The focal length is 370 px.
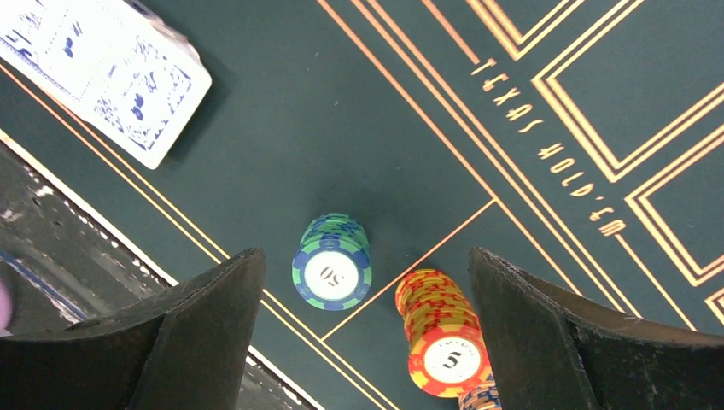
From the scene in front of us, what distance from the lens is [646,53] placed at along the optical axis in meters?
0.19

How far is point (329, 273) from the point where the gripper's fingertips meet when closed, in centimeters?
4.0

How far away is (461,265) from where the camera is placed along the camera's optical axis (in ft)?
0.77

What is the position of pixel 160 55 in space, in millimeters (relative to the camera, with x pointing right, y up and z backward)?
(-107, 79, -188)

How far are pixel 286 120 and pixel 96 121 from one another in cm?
10.2

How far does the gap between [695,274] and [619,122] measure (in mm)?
112

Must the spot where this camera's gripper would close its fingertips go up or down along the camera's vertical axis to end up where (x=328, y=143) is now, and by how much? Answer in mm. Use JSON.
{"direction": "up", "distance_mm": 65}

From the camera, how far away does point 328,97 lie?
0.684 feet

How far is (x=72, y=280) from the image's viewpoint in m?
0.25

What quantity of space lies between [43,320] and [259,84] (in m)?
0.23

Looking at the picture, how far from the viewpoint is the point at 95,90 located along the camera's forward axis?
19.5 cm

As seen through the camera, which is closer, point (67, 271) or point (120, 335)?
point (120, 335)

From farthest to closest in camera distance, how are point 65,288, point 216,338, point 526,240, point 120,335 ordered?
point 65,288, point 526,240, point 216,338, point 120,335

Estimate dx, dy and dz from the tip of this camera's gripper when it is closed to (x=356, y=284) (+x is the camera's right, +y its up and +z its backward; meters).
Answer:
(-0.004, -0.011, -0.036)

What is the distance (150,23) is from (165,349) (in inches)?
7.07

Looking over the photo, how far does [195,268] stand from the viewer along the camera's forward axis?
24.4 centimetres

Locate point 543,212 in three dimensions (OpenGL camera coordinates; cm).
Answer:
(10.5, -0.1, -22.2)

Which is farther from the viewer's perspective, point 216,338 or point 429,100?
point 429,100

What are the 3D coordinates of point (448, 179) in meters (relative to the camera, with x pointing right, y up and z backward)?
(0.047, 0.018, -0.219)

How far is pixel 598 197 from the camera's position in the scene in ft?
0.71

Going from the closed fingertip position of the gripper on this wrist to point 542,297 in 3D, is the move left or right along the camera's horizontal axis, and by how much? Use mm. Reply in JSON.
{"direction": "right", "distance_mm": 45}

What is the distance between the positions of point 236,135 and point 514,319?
0.591ft

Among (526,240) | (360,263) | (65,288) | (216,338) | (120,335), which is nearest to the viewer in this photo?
(120,335)

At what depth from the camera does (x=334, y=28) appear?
19.8 centimetres

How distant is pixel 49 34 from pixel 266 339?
21.3 cm

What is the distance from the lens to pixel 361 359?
0.26m

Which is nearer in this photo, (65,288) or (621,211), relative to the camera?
(621,211)
